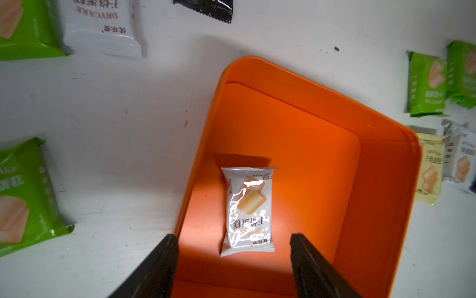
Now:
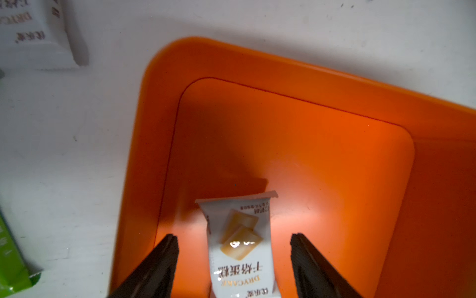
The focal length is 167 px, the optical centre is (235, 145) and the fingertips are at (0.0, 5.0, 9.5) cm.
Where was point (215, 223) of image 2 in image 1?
[234, 185]
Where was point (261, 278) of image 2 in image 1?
[263, 231]
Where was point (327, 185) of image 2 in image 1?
[308, 167]
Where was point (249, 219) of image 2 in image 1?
[258, 184]
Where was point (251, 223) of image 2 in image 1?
[260, 187]
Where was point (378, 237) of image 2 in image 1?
[339, 207]
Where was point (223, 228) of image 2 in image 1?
[240, 189]
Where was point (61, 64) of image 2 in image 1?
[129, 53]
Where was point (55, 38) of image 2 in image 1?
[133, 34]
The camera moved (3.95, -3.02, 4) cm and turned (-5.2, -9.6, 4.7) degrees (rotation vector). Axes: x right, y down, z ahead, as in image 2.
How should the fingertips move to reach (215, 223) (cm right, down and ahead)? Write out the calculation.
In image 1: (234, 185)
Lens distortion: small
With the camera's turn undone = (234, 185) rotated by (5.2, 9.6, -4.7) degrees = (265, 169)
Parallax in y = 169 - 223 = -54 px
Pixels from centre = 169 - 145 = 24 px
Depth = (focal length × move down - pixels from centre × move ahead) / parallax = (167 × (-3.02) - 24 × 4) / (-54) = (-504.34 - 96) / (-54) = -600.34 / (-54) = 11.1 cm
Right of the camera ≈ -1.4 cm
Down from the camera ≈ 4.8 cm
Offset = (right, down, depth) - fingertips = (-1.4, 4.8, 11.1) - (0.0, 5.0, 9.5) = (-1.4, -0.2, 1.6) cm
If I closed now, would that point be between the fingertips? no
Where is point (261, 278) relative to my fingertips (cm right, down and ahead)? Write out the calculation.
In image 1: (263, 231)
Lens distortion: small
With the camera's turn undone = (263, 231) rotated by (5.2, 9.6, -4.7) degrees = (298, 212)
Parallax in y = 212 - 278 = -66 px
Pixels from centre = 212 - 145 = 67 px
Depth = (focal length × move down - pixels from centre × move ahead) / parallax = (167 × (-3.02) - 67 × 4) / (-66) = (-504.34 - 268) / (-66) = -772.34 / (-66) = 11.7 cm
Right of the camera ≈ 1.8 cm
Down from the camera ≈ 8.7 cm
Offset = (right, down, depth) - fingertips = (1.8, 8.7, 11.7) - (0.0, 5.0, 9.5) = (1.8, 3.7, 2.2) cm
If I closed now, would that point be between the fingertips? no
